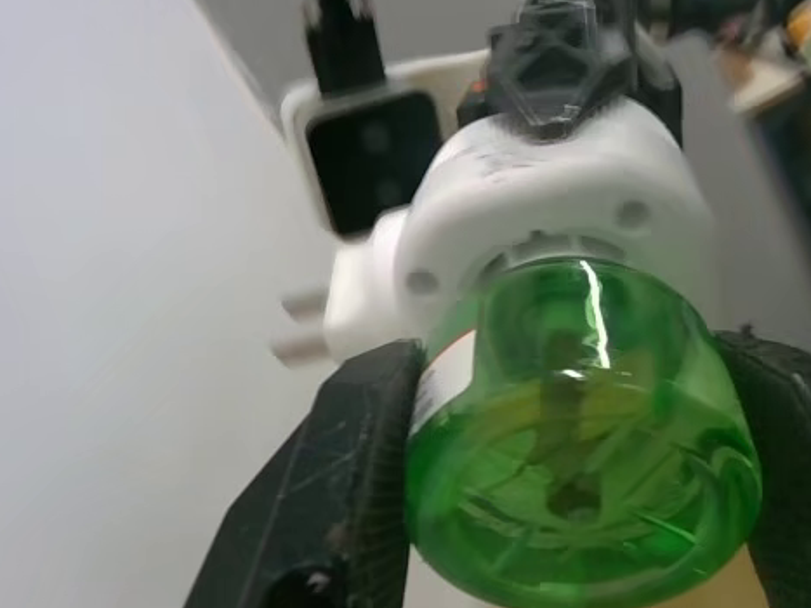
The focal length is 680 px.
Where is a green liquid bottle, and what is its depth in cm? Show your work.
Position in the image: (584, 466)
Edges: (410, 437), (749, 437)
Size in the image = 749 - 410 = 339 px
Real size ~ 3.8 cm
Depth = focal length * real size / size in the image = 680 * 3.8 / 339 = 7.6 cm
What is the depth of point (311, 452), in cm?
6.8
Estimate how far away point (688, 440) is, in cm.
7.4
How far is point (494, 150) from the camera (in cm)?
11.2
